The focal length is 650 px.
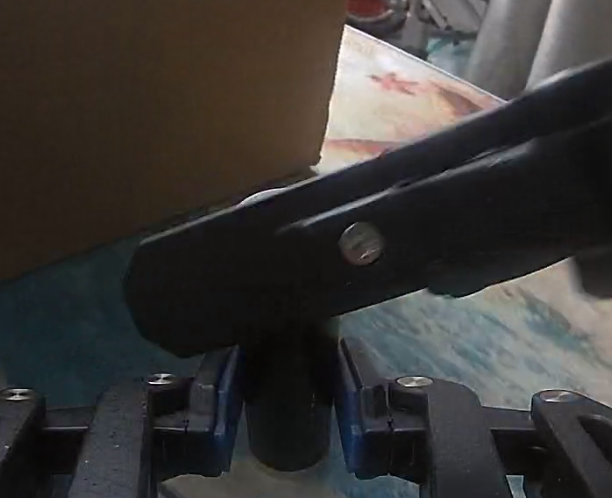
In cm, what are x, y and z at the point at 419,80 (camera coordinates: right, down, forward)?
(7.9, -11.5, 44.0)

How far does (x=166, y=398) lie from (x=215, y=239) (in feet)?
0.093

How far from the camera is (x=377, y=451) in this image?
0.098 meters

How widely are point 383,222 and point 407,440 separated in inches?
1.42

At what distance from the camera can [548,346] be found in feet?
0.804

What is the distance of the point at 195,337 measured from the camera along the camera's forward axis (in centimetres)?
10.3

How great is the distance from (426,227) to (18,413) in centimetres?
6.3

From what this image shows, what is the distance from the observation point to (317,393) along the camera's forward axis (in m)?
0.125

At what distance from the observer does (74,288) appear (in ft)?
0.757

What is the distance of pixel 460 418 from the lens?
9.2cm

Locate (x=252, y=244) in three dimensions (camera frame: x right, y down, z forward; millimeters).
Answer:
(-7, -1, 92)

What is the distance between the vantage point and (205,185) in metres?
0.272

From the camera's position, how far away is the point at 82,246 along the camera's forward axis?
242 mm

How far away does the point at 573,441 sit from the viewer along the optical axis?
0.270 feet

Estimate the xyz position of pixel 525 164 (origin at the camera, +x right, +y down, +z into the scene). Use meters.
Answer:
(0.025, -0.009, 0.073)
